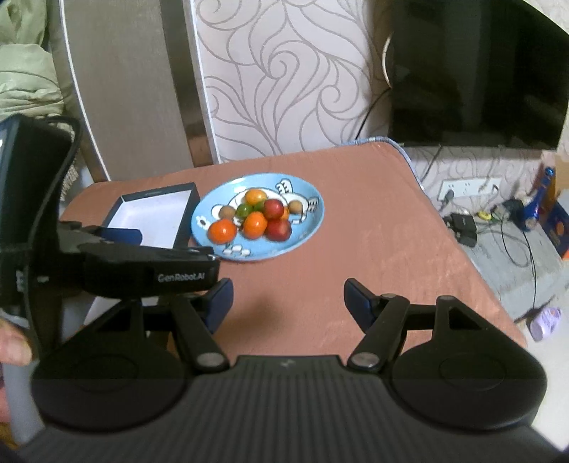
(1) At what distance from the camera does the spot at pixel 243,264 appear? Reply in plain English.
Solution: It's roughly 13.8 inches from the lens.
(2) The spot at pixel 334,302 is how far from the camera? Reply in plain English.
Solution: It's 11.6 inches away.
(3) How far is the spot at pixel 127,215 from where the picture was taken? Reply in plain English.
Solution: 18.0 inches or so.
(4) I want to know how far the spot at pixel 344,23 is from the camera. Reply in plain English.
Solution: Roughly 20.0 inches from the viewpoint.
